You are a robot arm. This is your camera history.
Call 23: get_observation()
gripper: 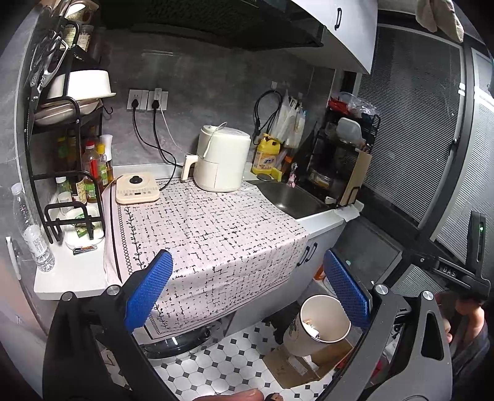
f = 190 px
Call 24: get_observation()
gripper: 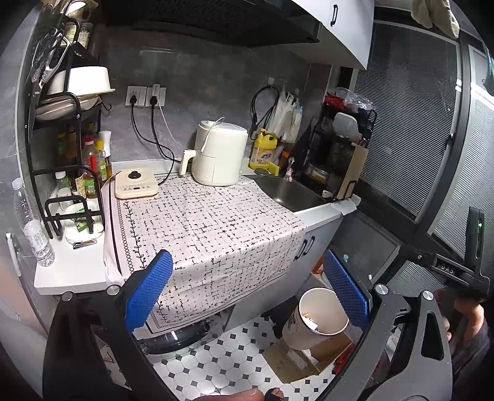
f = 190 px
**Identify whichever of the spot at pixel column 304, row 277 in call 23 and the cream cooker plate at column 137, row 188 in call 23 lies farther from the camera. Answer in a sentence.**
Of the two, the spot at pixel column 304, row 277 in call 23 and the cream cooker plate at column 137, row 188 in call 23, the farther is the spot at pixel column 304, row 277 in call 23.

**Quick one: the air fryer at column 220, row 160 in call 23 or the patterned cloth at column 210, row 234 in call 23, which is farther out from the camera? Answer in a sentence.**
Checking the patterned cloth at column 210, row 234 in call 23 against the air fryer at column 220, row 160 in call 23, the farther from the camera turns out to be the air fryer.

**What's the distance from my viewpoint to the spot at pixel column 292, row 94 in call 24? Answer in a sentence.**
Seen from the camera, the spot at pixel column 292, row 94 in call 24 lies at a depth of 1046 mm.

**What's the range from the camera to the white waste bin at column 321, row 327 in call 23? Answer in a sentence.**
The distance from the camera to the white waste bin at column 321, row 327 in call 23 is 713 mm.

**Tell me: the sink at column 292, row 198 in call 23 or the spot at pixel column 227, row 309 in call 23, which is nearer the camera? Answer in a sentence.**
Comparing how far the sink at column 292, row 198 in call 23 and the spot at pixel column 227, row 309 in call 23 are from the camera, the nearer is the spot at pixel column 227, row 309 in call 23.

